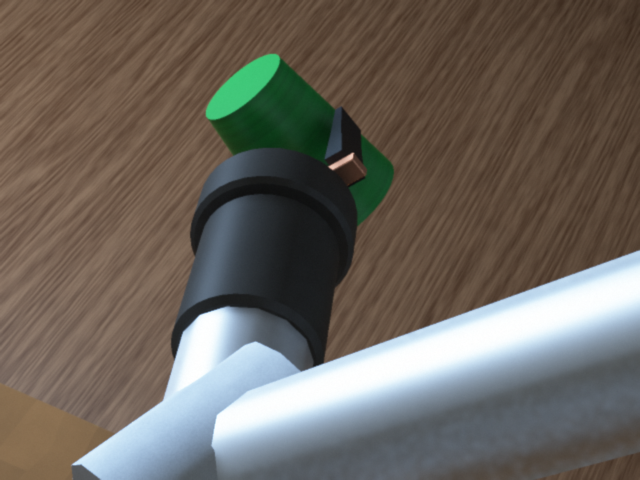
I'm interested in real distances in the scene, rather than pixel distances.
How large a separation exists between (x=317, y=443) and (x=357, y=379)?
25 millimetres

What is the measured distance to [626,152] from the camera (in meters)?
2.505

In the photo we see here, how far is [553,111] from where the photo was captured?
2.600 m

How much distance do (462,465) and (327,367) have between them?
0.065 meters

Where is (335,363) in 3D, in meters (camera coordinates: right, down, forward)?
(0.005, 0.043, 0.414)

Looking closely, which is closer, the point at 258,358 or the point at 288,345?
the point at 258,358

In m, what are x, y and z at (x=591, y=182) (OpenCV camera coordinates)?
(0.558, -0.118, 2.446)

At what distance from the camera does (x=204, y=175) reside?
2.492m

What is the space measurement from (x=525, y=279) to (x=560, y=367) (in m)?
1.951

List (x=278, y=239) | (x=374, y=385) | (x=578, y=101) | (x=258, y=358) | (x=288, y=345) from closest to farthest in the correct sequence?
(x=374, y=385) < (x=258, y=358) < (x=288, y=345) < (x=278, y=239) < (x=578, y=101)

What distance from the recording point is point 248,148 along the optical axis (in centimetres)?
61.5

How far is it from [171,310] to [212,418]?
1828mm

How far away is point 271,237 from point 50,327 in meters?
1.772

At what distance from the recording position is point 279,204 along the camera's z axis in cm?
54.4

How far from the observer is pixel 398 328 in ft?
7.211

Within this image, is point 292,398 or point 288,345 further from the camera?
point 288,345

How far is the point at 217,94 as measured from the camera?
0.639 metres

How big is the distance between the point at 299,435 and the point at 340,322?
5.948ft

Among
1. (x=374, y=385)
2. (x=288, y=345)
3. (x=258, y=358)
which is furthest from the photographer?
(x=288, y=345)

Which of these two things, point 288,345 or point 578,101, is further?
point 578,101

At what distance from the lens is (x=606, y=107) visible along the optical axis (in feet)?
8.544

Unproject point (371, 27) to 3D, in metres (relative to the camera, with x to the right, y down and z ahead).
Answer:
(0.122, -0.505, 2.824)

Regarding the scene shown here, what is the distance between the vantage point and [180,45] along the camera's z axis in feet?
9.175
